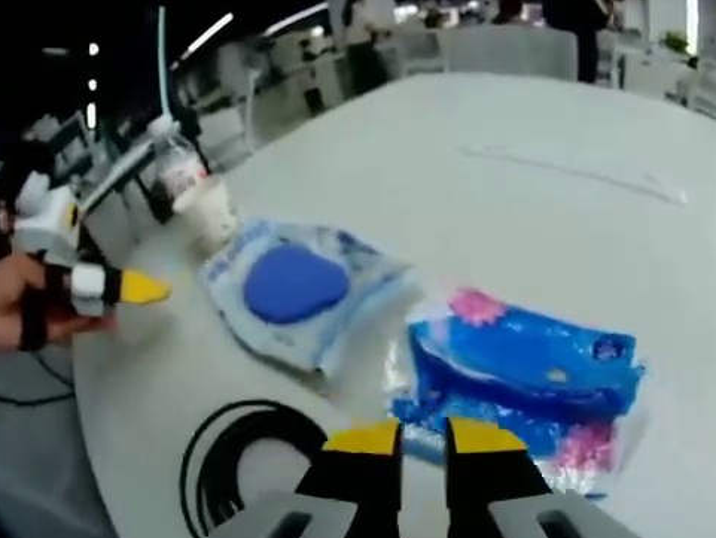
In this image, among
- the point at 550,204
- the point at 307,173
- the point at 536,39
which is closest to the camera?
the point at 550,204

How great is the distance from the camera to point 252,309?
25.0 cm

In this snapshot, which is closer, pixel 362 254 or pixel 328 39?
pixel 362 254

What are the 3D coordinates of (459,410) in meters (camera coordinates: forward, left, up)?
(0.146, -0.050, -0.074)

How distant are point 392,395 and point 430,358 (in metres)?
0.032

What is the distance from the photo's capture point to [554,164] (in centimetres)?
30.3

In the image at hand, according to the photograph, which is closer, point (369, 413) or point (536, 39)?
point (369, 413)

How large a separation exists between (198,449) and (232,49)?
523.4 cm

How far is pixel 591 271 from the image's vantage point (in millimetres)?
186

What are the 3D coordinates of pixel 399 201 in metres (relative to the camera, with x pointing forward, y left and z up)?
(0.320, -0.042, 0.070)

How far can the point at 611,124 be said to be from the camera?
1.190ft

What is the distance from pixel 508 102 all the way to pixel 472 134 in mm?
209

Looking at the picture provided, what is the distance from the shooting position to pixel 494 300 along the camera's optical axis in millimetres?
193

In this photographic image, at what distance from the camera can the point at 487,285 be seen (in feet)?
0.687

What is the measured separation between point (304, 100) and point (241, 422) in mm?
4794

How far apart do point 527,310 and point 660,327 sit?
0.100 m

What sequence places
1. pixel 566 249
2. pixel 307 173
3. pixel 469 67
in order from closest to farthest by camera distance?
pixel 566 249 → pixel 307 173 → pixel 469 67

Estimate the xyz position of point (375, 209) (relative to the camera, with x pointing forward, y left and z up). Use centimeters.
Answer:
(32.3, -1.8, 6.2)

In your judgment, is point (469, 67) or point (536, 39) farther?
point (469, 67)

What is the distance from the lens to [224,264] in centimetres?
30.3

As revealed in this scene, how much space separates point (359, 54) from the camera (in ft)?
9.350

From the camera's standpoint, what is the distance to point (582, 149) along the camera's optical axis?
317 mm

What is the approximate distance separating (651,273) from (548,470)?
17.3cm
